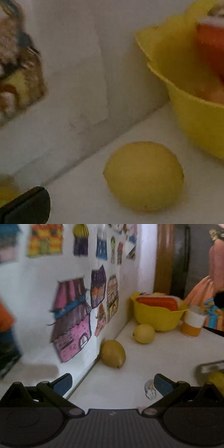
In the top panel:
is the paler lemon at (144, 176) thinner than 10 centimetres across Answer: Yes.
